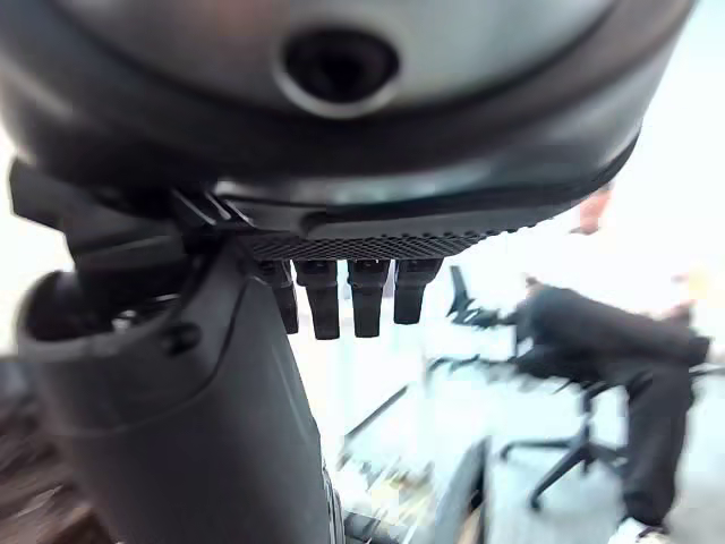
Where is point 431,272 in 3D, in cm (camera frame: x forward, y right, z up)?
(13.0, 2.6, 0.4)

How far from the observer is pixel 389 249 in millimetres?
88

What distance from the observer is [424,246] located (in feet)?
0.288

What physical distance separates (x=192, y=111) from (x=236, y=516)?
0.226 ft

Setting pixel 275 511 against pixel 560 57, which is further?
pixel 275 511

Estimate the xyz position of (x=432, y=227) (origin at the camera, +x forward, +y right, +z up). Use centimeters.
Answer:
(7.1, 1.5, 1.2)

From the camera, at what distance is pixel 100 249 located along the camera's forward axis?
5.3 centimetres

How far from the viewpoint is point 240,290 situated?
62 mm

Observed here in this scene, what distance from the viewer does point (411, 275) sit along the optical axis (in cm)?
13.2

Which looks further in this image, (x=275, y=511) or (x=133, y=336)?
(x=275, y=511)

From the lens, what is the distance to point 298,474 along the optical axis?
0.074m

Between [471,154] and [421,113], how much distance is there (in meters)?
0.011

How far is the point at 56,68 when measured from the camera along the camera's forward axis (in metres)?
0.040

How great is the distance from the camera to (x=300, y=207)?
61 mm

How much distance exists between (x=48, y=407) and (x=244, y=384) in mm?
28

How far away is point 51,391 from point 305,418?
4.6 cm
